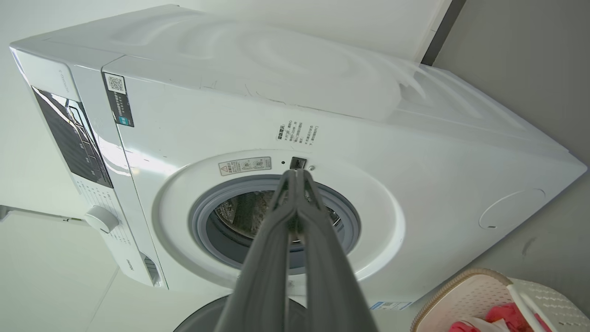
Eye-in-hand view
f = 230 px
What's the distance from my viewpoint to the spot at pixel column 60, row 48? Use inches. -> It's roughly 10 inches from the lens.
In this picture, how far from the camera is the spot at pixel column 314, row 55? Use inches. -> Depth: 19 inches.
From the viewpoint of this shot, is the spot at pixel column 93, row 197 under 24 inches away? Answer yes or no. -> Yes
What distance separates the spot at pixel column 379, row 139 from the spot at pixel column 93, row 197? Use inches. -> Best guess: 19 inches.
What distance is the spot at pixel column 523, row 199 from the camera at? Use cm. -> Around 38 centimetres.
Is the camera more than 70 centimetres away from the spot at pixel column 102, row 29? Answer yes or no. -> No
